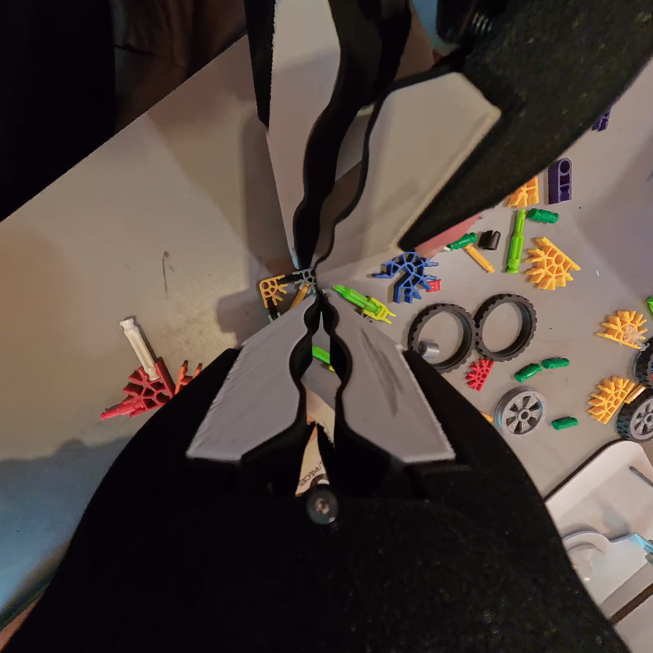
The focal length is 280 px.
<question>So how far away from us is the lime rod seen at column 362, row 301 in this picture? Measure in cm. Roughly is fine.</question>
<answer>~16 centimeters.</answer>
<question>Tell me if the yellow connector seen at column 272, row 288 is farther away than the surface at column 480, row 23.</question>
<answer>Yes.</answer>
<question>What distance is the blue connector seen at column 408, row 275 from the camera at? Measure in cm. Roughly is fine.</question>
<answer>~16 centimeters.</answer>
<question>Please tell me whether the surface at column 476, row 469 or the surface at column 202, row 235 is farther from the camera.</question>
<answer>The surface at column 202, row 235.</answer>
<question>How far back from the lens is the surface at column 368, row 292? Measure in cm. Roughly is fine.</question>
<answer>~16 centimeters.</answer>
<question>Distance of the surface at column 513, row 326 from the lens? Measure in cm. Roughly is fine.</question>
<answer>~19 centimeters.</answer>
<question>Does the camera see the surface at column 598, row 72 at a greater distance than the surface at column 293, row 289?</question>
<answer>No.</answer>
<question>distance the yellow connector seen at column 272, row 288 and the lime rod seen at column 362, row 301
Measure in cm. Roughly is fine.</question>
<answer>~5 centimeters.</answer>
